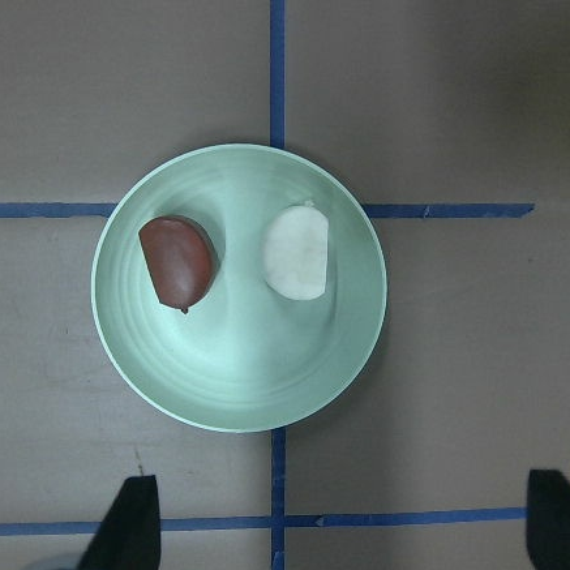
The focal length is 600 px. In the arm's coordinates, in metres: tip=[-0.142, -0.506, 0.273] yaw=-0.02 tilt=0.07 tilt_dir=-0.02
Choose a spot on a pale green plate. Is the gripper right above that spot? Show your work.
Pale green plate: at (255, 359)
Where the gripper would land: (284, 309)
Offset right in the picture ≈ -0.022 m
Offset up in the picture ≈ -0.036 m
Picture right, in the arm's axes = (cos(yaw), sin(yaw)) = (cos(-0.02), sin(-0.02)) = (1.000, -0.020)
Picture up, in the arm's axes = (-sin(yaw), cos(yaw)) = (0.020, 1.000)
Move = offset right · picture right + offset up · picture up = -0.022 · (1.000, -0.020) + (-0.036) · (0.020, 1.000) = (-0.023, -0.036) m
Goal = tip + move = (-0.142, -0.506) + (-0.023, -0.036) = (-0.165, -0.542) m
Distance to move = √((-0.023)² + (-0.036)²) = 0.043 m
Lined up (within 0.02 m)? 0.043 ≥ 0.02, so no
